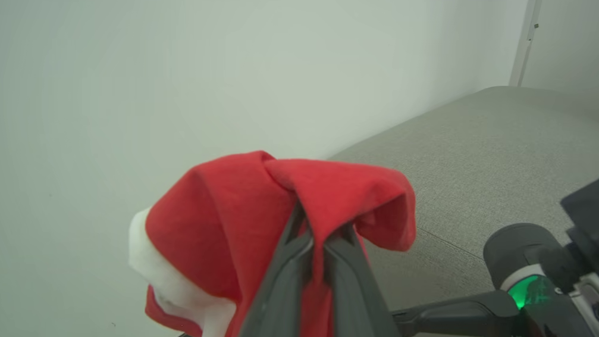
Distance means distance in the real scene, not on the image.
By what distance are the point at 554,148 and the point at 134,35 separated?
30.25 inches

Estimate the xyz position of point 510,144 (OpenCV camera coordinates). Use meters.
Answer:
(0.442, -0.052, 0.577)

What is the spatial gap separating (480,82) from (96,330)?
1.451 meters

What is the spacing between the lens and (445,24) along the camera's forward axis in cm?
86.0

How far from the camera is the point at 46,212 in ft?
1.263

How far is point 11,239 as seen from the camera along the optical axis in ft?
1.201

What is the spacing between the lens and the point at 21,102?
343 millimetres

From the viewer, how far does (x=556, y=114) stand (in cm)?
74.3

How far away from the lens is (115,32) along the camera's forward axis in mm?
385

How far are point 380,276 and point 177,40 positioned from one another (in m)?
0.481

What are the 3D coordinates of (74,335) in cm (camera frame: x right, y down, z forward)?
(-36.3, 26.8, 44.6)

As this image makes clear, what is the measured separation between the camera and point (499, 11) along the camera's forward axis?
106.9cm

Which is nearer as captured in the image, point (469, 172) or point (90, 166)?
point (90, 166)

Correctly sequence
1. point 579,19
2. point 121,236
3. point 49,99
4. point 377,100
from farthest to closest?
point 579,19
point 377,100
point 121,236
point 49,99

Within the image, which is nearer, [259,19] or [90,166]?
[90,166]

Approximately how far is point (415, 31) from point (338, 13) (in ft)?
0.956

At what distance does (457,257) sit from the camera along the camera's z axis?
38.0 cm
